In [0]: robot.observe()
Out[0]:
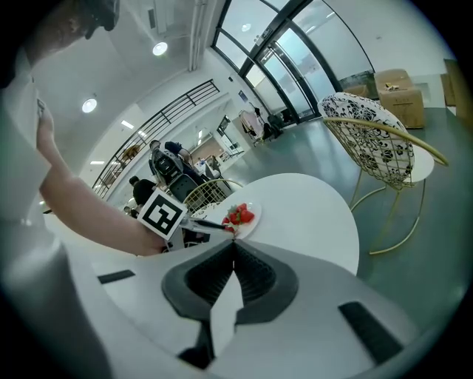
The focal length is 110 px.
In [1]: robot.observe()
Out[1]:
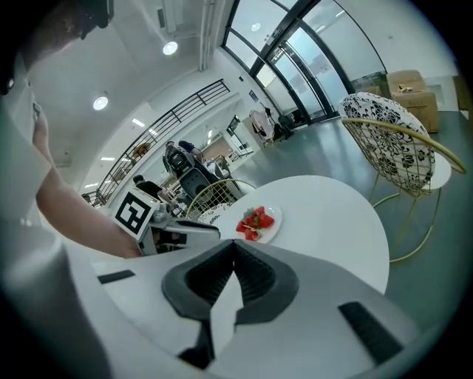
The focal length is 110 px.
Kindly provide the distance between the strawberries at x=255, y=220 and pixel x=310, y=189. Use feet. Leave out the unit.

0.5

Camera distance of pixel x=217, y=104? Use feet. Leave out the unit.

11.6

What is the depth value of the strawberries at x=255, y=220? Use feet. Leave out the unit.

0.9

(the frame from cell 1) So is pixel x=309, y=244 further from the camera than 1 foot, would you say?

No

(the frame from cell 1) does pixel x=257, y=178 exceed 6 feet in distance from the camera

Yes

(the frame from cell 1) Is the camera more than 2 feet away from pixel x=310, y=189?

No

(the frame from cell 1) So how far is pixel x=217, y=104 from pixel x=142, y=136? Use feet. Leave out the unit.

10.0

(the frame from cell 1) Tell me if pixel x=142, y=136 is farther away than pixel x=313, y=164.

Yes

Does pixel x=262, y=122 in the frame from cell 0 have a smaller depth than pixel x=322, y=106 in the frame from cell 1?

No

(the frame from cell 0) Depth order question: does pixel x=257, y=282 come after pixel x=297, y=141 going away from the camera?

No

